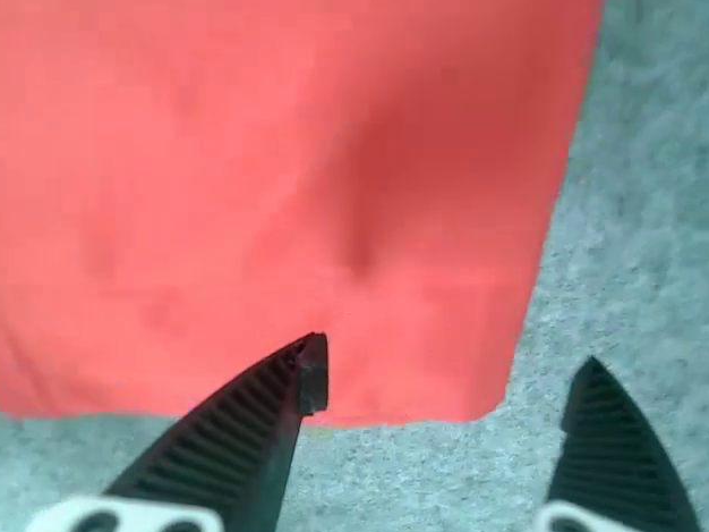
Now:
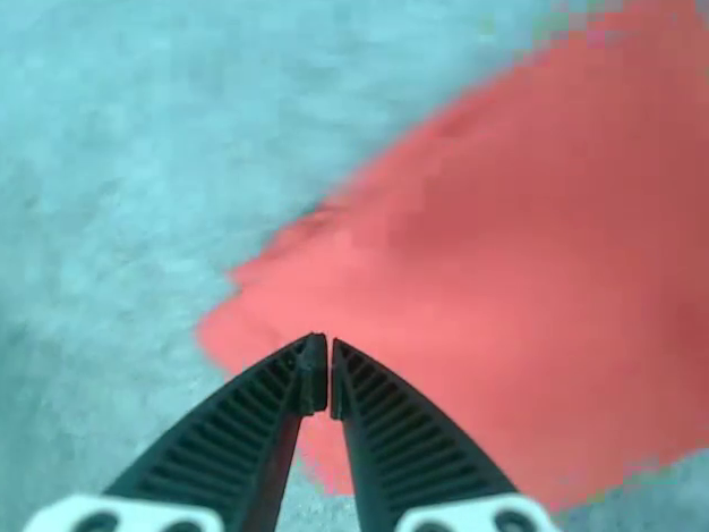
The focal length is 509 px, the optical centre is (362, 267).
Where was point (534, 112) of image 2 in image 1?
out of view
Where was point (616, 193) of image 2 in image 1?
out of view
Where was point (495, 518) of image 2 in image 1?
on the gripper
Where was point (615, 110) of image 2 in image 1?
out of view
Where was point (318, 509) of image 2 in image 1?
[457, 437]
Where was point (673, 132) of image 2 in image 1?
out of view
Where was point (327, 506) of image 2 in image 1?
[466, 431]
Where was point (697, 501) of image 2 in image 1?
out of view
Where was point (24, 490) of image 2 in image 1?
hidden
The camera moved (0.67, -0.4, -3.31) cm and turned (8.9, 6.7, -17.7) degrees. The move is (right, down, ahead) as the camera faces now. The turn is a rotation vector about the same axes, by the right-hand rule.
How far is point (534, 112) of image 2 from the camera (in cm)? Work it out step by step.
Same point in image 1: out of view, so can't triangulate
Depth by eye ≈ 16.1 cm
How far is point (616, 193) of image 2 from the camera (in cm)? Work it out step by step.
Same point in image 1: out of view, so can't triangulate
Depth by eye ≈ 17.0 cm
